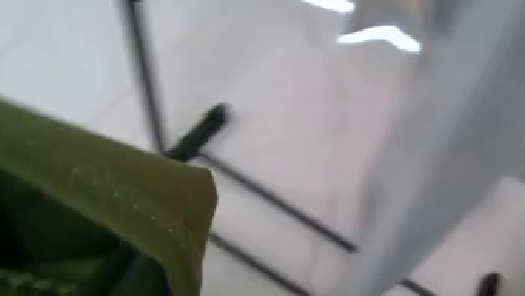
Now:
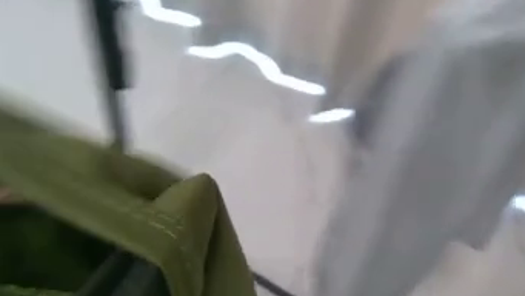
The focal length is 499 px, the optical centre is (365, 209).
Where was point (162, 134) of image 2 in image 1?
[184, 52]
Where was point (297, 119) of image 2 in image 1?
[325, 40]
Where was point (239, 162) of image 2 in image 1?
[265, 85]
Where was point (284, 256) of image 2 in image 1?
[314, 185]
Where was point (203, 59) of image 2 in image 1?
out of view
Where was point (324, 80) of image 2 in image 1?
out of view
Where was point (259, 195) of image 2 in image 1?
[287, 120]
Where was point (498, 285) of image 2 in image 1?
out of view
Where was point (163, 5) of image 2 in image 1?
out of view
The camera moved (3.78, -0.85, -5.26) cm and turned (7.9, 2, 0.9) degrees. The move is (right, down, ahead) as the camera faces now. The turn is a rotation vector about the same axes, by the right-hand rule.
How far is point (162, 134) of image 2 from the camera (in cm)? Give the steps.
Match in image 1: (184, 52)
Lens distortion: small
Without the rotation = (184, 52) rotated by (-7.9, -2, -0.9) degrees = (168, 126)
Disparity in y = 126 - 134 = -8 px, too small to triangulate
Depth ≈ 128.3 cm
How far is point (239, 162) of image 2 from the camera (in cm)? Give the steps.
Match in image 1: (265, 85)
Lens distortion: small
Without the rotation = (265, 85) rotated by (-7.9, -2, -0.9) degrees = (248, 157)
Disparity in x = 248 - 239 = 9 px, too small to triangulate
Depth ≈ 130.2 cm
